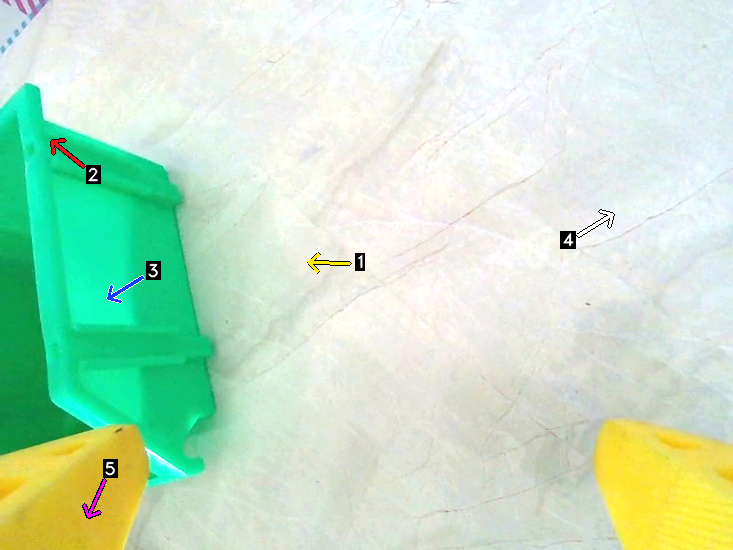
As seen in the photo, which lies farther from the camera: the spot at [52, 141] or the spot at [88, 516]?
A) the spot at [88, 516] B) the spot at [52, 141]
B) the spot at [52, 141]
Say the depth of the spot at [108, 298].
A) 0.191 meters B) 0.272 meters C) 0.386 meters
A) 0.191 meters
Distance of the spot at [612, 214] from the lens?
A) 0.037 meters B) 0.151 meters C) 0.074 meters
B) 0.151 meters
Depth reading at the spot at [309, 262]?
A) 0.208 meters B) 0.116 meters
A) 0.208 meters
